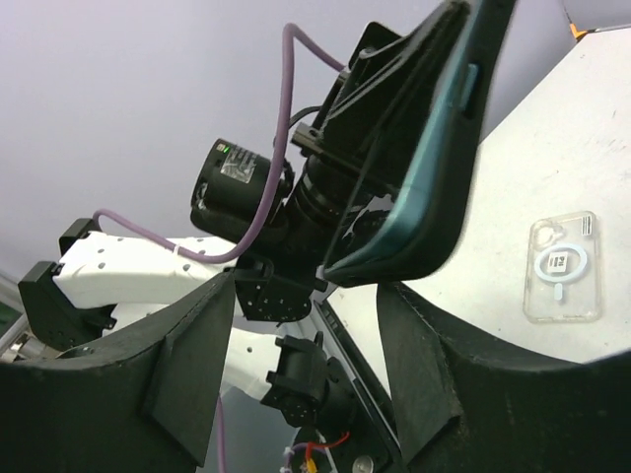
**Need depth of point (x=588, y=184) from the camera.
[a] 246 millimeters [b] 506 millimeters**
b

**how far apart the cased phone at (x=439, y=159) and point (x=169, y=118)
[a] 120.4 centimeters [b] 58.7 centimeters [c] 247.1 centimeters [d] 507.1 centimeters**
b

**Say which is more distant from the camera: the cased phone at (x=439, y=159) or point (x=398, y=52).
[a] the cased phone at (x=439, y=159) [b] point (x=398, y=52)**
b

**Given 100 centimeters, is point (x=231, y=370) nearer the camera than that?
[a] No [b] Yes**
b

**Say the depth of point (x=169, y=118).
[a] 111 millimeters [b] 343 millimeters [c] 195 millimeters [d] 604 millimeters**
d

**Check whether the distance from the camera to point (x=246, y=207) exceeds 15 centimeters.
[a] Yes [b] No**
a

